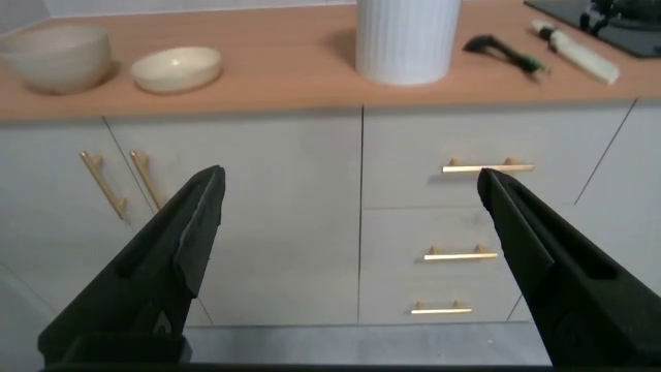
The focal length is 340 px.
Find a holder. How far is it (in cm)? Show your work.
Position in the image: (407, 38)
Edge pixels: (356, 42), (452, 42)
Span in pixels = 452 − 356 = 96 px
Actual span ≈ 12.9 cm
Depth = focal length × actual span ÷ span in pixels = 340 × 12.9 ÷ 96 = 45.7 cm
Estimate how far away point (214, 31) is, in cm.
70.5
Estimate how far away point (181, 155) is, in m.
0.529
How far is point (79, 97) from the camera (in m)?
0.480
